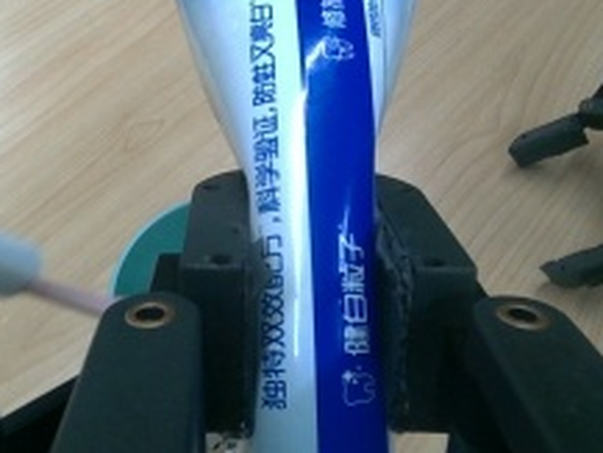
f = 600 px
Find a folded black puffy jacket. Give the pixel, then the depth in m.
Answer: Not found
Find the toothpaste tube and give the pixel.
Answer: (307, 179)
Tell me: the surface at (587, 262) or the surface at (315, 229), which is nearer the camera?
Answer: The surface at (315, 229)
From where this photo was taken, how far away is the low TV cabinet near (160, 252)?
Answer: Not in the image
